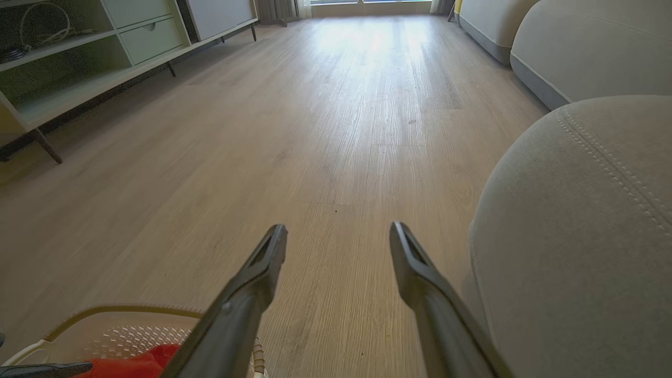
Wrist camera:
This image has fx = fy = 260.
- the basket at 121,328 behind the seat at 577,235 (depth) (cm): 11
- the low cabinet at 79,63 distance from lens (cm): 121
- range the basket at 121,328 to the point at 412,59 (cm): 176
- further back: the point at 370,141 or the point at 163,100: point at 163,100
